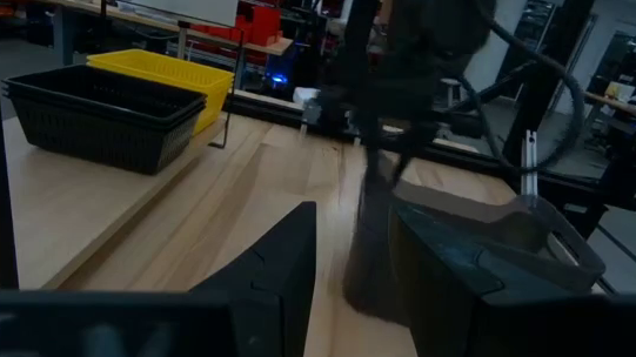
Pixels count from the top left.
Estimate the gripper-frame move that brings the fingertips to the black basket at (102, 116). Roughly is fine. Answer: Left 0.21 metres, down 0.03 metres and forward 0.24 metres.
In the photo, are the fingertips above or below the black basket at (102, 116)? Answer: Below.
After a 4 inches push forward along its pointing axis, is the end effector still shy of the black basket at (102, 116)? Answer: Yes.
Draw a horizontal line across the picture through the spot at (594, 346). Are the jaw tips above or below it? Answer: Above.
